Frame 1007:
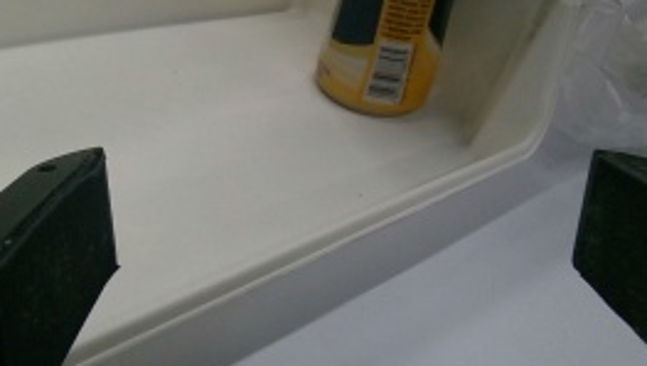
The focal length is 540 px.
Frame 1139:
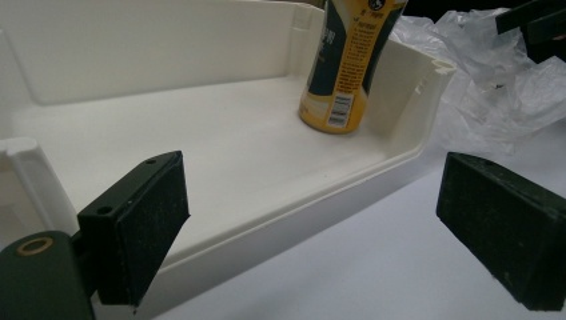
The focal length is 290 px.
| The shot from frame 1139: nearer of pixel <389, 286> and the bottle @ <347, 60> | pixel <389, 286> |
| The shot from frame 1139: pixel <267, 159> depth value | 22.7 cm |
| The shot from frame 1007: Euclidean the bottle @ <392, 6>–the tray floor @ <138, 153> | 12.7 cm |
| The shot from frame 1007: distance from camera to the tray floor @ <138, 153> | 21.8 cm |
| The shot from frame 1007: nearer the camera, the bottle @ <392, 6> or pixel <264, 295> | pixel <264, 295> |
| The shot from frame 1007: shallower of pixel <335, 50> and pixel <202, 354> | pixel <202, 354> |
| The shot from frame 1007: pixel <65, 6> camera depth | 26.3 cm |
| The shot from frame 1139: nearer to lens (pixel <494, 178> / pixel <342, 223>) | pixel <494, 178> |
